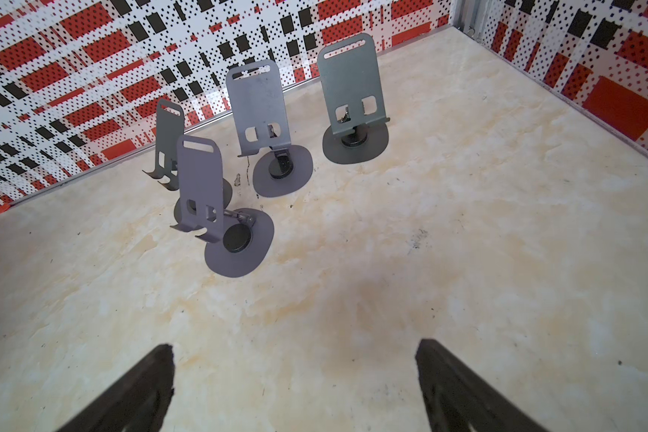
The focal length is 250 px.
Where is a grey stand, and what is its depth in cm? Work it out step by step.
Pixel: (352, 75)
Endpoints: (325, 100), (382, 97)
Size in pixels = sqrt((382 - 325)^2 + (100 - 97)^2) = 57 px
Actual size ≈ 6.0 cm
Depth = focal length * actual size / size in pixels = 250 * 6.0 / 57 = 26.3 cm
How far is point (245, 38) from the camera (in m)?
0.42
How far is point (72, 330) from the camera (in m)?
0.29
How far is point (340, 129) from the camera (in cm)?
27.3
